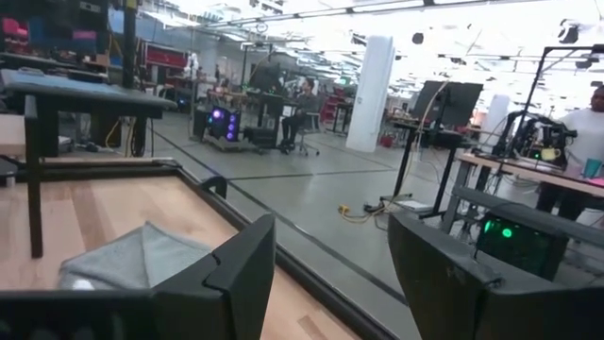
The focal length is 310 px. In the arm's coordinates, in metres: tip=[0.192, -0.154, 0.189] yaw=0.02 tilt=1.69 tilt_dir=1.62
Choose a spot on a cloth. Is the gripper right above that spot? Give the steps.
Cloth: pixel (133, 263)
Going straight down, the gripper lands: below the picture
Offset right in the picture ≈ -0.187 m
Offset up in the picture ≈ 0.249 m
Picture right, in the arm's axes = (cos(yaw), sin(yaw)) = (cos(0.02), sin(0.02)) = (1.000, 0.020)
Picture up, in the arm's axes = (-sin(yaw), cos(yaw)) = (-0.020, 1.000)
Move = offset right × picture right + offset up × picture up = -0.187 × (1.000, 0.020) + 0.249 × (-0.020, 1.000) = (-0.192, 0.245) m
Target = tip + move = (0.192, -0.154) + (-0.192, 0.245) = (0.000, 0.091) m
Length of the move = √((-0.192)² + 0.245²) = 0.311 m
Lined up (within 0.02 m)? 0.311 ≥ 0.02, so no
